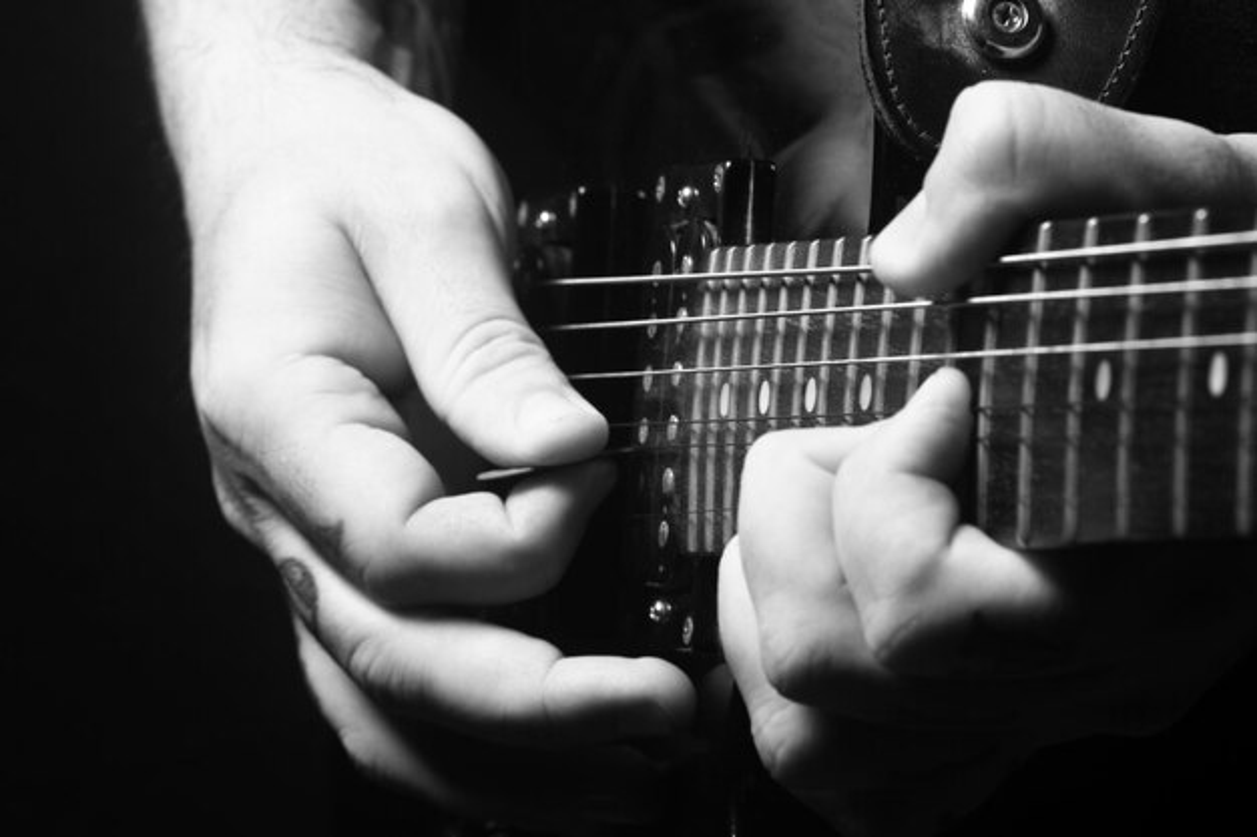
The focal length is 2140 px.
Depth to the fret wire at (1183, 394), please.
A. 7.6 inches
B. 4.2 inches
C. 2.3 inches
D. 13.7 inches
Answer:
D. 13.7 inches
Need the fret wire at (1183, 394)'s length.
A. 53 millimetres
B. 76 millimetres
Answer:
A. 53 millimetres
